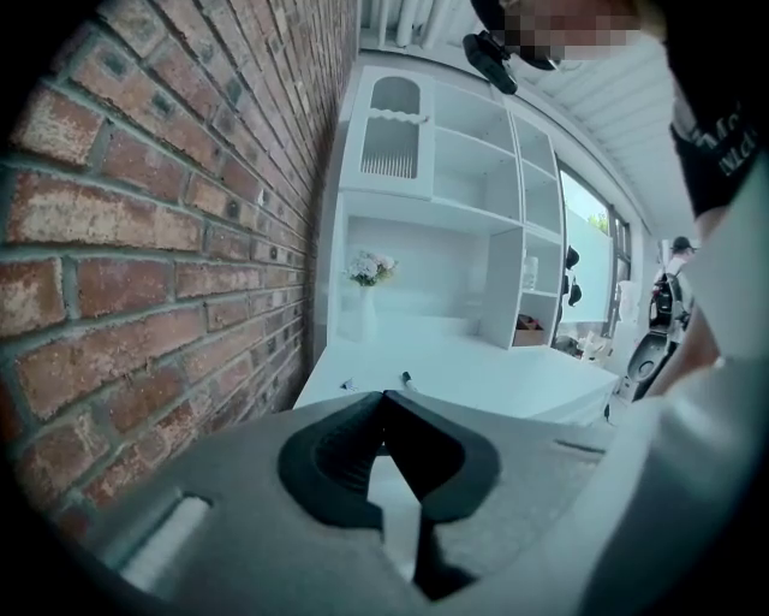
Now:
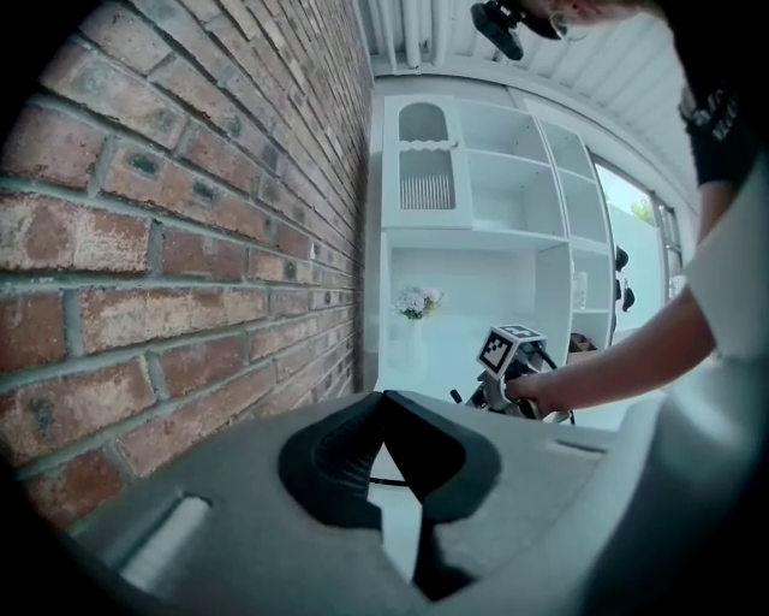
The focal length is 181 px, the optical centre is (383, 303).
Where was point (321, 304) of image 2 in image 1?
[265, 258]
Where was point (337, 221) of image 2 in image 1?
[292, 175]
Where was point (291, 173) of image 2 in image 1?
[251, 112]
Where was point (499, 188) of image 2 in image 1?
[462, 171]
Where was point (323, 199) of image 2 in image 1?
[280, 147]
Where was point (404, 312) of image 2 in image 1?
[355, 277]
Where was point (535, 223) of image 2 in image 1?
[492, 207]
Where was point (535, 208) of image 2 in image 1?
[494, 194]
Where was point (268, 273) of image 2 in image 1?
[208, 204]
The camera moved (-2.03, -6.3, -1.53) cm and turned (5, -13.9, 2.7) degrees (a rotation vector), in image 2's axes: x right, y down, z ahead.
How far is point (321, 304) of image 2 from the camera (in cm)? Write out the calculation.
In image 1: (265, 258)
Lens distortion: too large to triangulate
Depth ≈ 45.0 cm
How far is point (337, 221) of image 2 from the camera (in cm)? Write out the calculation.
In image 1: (292, 175)
Lens distortion: too large to triangulate
Depth ≈ 52.1 cm
